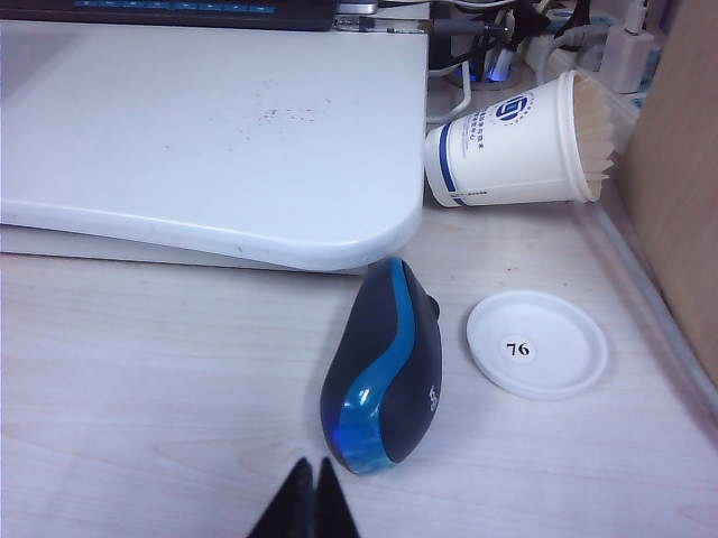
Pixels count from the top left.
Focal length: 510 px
Prompt: Give the pixel coordinates of a small white round lid.
Response: x=537, y=344

Prompt: Find a white paper cup and give the pixel.
Response: x=518, y=141

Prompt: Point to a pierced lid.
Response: I don't see a pierced lid.

